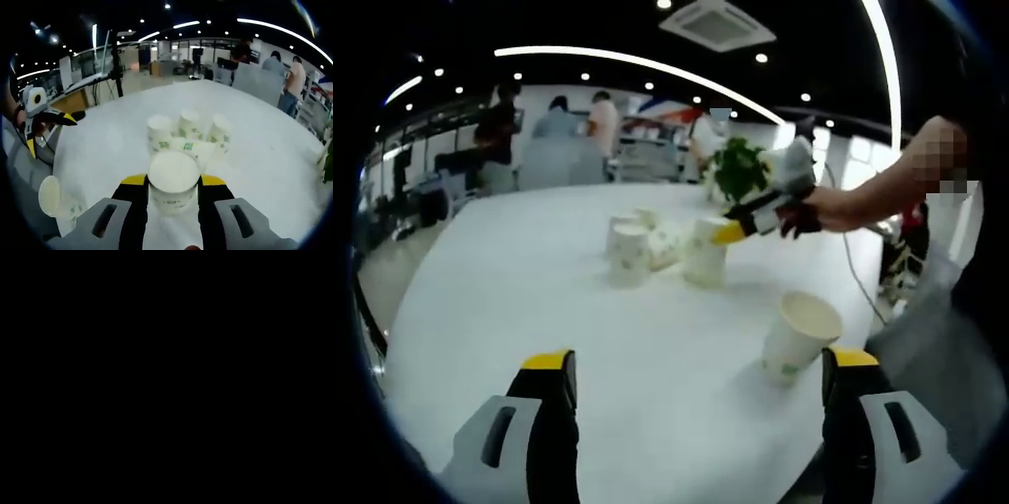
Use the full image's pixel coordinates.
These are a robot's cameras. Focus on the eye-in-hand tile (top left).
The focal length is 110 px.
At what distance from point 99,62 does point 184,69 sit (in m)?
4.274

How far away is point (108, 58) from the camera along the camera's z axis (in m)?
3.861

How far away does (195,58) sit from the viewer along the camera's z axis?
4004 millimetres

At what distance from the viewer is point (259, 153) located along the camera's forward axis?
0.246 metres

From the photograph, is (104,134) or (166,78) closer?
(104,134)

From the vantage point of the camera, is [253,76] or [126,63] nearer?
[253,76]

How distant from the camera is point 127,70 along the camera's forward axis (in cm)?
476.2

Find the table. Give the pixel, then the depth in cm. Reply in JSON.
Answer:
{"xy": [104, 141], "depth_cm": 28.7}

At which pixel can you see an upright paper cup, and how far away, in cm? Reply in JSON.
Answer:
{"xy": [173, 179], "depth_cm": 9.4}

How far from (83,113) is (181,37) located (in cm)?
601.2

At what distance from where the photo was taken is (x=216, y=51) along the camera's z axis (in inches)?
153.03

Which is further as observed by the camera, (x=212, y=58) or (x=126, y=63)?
(x=126, y=63)

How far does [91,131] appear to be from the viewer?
324 millimetres

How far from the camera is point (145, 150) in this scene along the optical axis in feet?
0.874

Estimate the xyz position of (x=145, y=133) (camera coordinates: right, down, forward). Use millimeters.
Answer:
(-78, 19, 325)

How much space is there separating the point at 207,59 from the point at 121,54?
13.691 ft

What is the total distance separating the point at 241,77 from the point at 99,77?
1.051 metres

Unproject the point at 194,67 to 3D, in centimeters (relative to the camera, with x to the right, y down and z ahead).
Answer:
(98.3, -259.4, 432.8)

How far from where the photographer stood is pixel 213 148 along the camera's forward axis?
0.626 feet
